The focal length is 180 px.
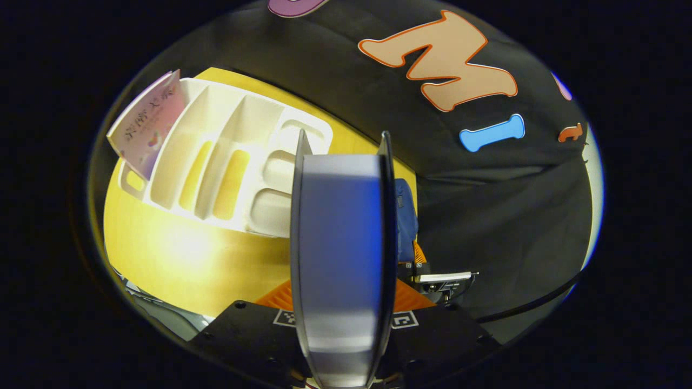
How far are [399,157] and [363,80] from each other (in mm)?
446

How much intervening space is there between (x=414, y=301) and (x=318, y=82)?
538 mm

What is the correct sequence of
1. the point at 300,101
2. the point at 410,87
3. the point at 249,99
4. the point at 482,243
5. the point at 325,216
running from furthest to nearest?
the point at 482,243
the point at 300,101
the point at 410,87
the point at 249,99
the point at 325,216

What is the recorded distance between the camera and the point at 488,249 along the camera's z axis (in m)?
0.67

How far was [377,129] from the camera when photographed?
0.56m

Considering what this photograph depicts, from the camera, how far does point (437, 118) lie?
413 millimetres

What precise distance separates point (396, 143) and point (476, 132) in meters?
0.31

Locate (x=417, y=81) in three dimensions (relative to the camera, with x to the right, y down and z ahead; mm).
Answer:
(173, -322, 303)

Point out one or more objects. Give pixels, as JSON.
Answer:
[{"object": "pink book", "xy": [148, 127]}, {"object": "yellow table", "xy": [178, 259]}, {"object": "white bookshelf", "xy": [216, 156]}, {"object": "blue schoolbag", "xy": [405, 216]}]

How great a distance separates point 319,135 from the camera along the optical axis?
30.2 centimetres

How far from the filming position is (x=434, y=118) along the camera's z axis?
1.372 ft

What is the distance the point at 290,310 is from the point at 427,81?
19.78 inches

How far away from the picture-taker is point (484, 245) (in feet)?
2.17

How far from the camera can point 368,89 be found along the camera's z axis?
1.241 ft

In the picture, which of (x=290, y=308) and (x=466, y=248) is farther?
(x=466, y=248)

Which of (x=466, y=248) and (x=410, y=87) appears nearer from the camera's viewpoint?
(x=410, y=87)

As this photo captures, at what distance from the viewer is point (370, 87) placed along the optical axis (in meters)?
0.37

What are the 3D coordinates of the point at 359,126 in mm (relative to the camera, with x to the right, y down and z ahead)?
(46, -291, 574)
